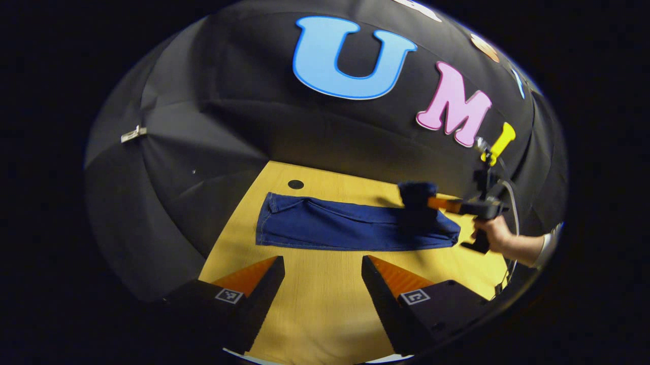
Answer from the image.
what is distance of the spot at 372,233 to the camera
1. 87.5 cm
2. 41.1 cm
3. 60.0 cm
2
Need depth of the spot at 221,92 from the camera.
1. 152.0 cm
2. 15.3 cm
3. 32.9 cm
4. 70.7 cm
3
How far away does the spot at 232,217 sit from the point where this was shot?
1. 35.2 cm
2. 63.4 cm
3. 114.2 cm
1
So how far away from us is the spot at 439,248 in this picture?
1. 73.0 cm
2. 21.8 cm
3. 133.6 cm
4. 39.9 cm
4
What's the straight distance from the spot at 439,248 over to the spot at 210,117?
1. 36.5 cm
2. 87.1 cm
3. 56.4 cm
2
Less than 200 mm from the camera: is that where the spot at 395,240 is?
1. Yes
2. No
2
